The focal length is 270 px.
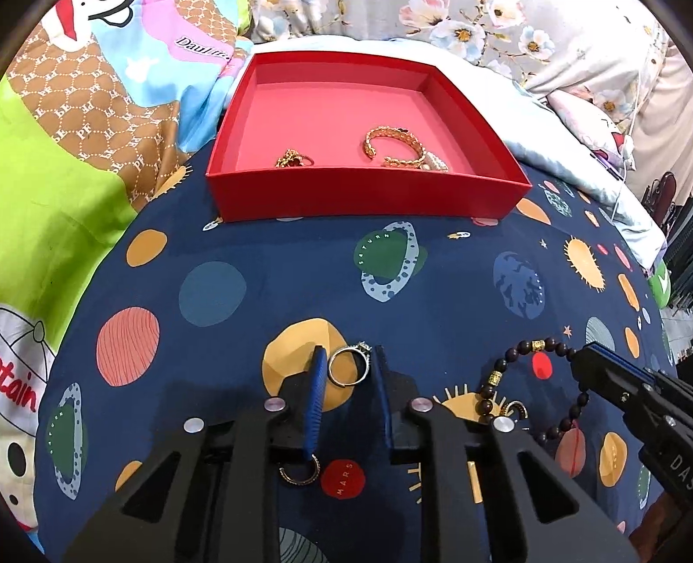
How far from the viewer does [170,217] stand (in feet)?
0.571

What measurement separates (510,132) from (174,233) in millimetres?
448

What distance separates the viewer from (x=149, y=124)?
193 millimetres

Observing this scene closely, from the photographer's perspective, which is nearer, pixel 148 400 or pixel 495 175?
pixel 148 400

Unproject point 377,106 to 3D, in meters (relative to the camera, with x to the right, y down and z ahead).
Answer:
(0.036, -0.206, 0.269)

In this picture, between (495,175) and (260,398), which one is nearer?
(260,398)

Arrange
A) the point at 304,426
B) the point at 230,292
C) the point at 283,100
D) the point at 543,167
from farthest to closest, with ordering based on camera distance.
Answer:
1. the point at 543,167
2. the point at 283,100
3. the point at 230,292
4. the point at 304,426

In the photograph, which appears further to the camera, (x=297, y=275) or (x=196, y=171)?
(x=196, y=171)

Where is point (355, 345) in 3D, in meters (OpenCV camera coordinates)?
(0.004, 0.032, 0.132)

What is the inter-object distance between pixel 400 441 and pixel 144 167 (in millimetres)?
277

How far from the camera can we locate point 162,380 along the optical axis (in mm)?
106

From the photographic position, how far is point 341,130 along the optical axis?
0.238 metres

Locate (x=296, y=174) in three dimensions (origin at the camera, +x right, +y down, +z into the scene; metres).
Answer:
(-0.029, -0.062, 0.146)

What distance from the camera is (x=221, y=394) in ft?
0.356

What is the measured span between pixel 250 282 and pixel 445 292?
0.116 m

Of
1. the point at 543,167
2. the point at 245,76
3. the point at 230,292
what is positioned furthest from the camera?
the point at 543,167

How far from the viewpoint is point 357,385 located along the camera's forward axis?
4.77 inches

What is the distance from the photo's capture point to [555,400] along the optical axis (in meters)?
0.122

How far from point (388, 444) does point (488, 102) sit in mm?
660

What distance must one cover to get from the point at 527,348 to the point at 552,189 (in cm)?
32.0

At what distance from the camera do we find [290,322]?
13.5 centimetres

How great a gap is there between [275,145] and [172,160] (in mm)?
111

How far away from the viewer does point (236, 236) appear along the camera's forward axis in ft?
0.549
